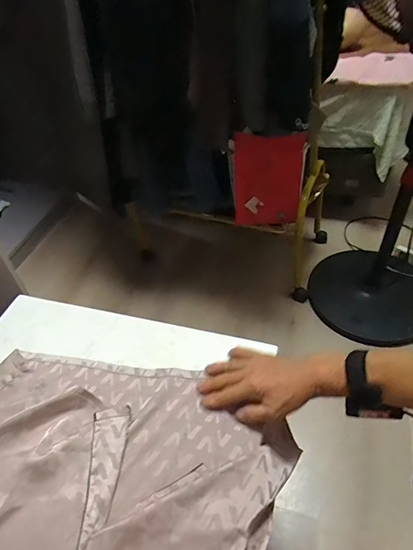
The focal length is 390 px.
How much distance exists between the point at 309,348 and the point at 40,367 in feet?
2.699

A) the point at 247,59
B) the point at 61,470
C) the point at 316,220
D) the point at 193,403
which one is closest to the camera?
the point at 61,470

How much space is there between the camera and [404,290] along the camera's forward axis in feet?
3.686

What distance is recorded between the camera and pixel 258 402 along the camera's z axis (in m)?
0.517

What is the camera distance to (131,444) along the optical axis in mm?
521

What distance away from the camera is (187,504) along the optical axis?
1.505 feet

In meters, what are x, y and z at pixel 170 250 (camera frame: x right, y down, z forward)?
(-0.122, -0.082, 1.320)

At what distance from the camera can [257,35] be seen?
0.720 metres

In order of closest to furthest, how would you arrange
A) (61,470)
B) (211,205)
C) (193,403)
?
(61,470), (193,403), (211,205)

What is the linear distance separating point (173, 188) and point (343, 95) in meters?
0.558

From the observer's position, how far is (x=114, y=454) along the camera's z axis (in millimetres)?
503

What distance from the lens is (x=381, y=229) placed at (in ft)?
4.587

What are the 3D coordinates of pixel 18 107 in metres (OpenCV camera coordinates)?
(-0.633, -0.564, 1.309)

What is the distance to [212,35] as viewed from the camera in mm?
763

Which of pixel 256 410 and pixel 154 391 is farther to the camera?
pixel 154 391

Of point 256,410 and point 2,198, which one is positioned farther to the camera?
point 2,198

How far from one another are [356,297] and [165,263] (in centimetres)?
63.8

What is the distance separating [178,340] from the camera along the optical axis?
646 millimetres

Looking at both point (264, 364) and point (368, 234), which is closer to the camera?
point (264, 364)

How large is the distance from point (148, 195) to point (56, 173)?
488 millimetres

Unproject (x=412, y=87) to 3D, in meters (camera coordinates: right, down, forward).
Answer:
(0.538, -0.488, 1.013)

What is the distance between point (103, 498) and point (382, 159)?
3.813 ft

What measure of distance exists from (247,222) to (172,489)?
0.788 m
